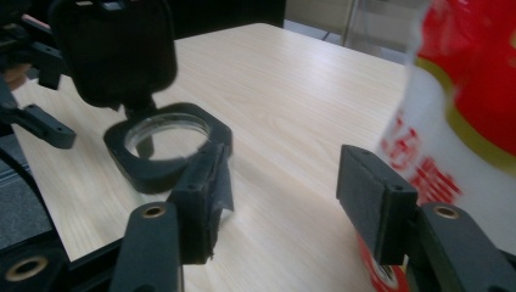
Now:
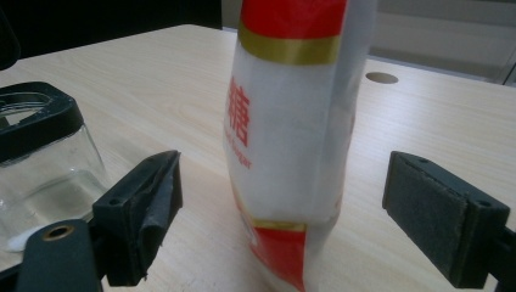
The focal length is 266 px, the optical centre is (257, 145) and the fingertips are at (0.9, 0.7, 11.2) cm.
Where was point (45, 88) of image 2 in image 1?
[198, 111]
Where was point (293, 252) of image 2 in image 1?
out of view
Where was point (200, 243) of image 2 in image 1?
[320, 268]
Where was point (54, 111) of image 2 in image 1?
[220, 141]
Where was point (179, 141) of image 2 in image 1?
[280, 157]
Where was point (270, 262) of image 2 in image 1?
out of view
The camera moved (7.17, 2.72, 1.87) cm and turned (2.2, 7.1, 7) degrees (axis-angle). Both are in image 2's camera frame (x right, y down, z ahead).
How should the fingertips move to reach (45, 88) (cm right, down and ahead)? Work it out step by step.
Match in image 1: (198, 111)
Lens distortion: small
With the camera's turn undone = (198, 111) rotated by (-2.2, -7.1, -7) degrees = (159, 130)
Parallax in x = 159 - 45 = 114 px
Pixels from centre = 159 - 257 = -98 px
Depth = (focal length * move right - pixels from centre * move ahead) / parallax = (266 * 7.17 - (-98) * 1.87) / 114 = (1907.22 - (-183.26)) / 114 = 2090.48 / 114 = 18.3 cm
Right of the camera: about -14.8 cm
Down from the camera: about -4.0 cm
Offset = (right, down, depth) - fingertips = (-14.8, -4.0, 18.3) - (0.9, 0.7, 11.2) = (-15.7, -4.7, 7.1) cm
Between the fingers? no
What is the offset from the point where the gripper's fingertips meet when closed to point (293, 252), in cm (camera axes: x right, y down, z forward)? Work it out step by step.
Match in image 1: out of view, so can't triangulate
Estimated depth: about 12.1 cm
Right of the camera = (x - centre x) * depth / focal length = (293 - 257) * 12.1 / 266 = 1.6 cm
Down from the camera = (y - centre y) * depth / focal length = (252 - 145) * 12.1 / 266 = 4.9 cm
Offset = (right, down, depth) - fingertips = (1.6, 4.9, 12.1) - (0.9, 0.7, 11.2) = (0.7, 4.2, 0.9) cm
Between the fingers? no
